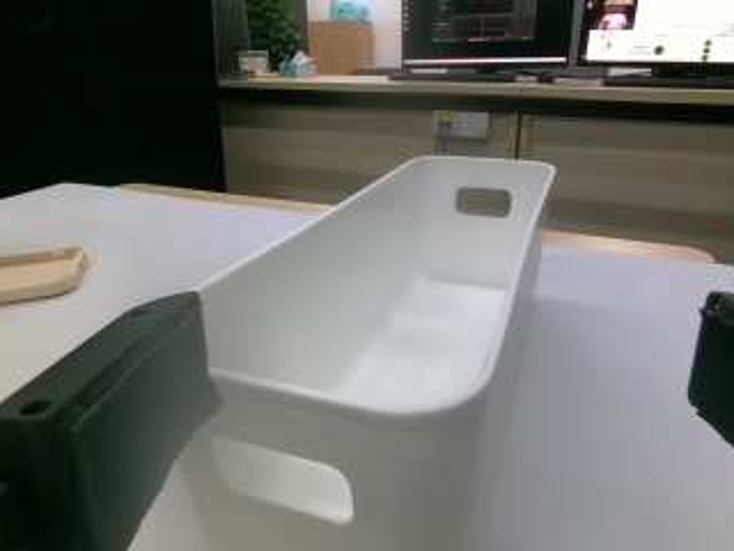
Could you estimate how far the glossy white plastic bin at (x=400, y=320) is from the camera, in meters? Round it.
0.33 m

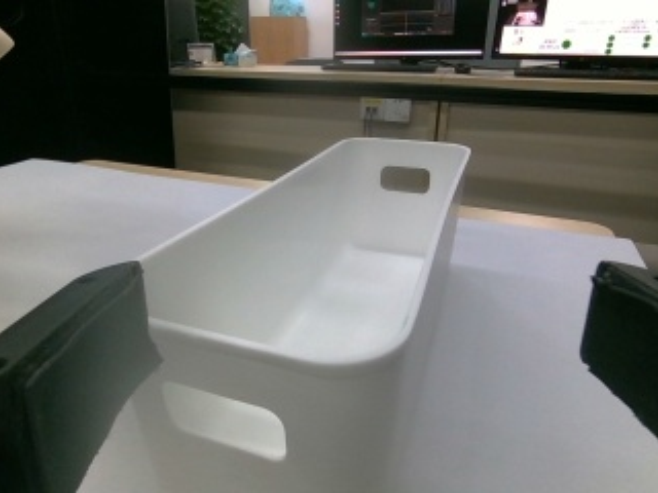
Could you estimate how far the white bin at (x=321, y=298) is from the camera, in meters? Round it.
0.31 m

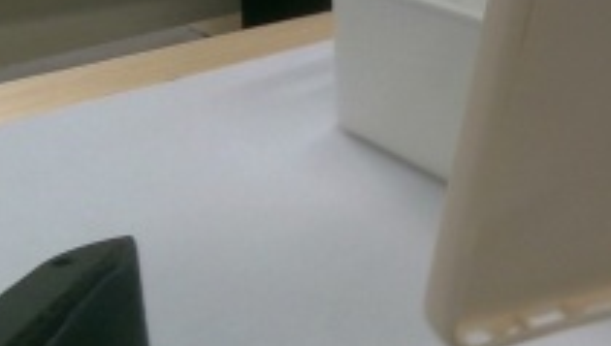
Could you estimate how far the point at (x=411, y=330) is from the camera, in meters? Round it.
0.24 m

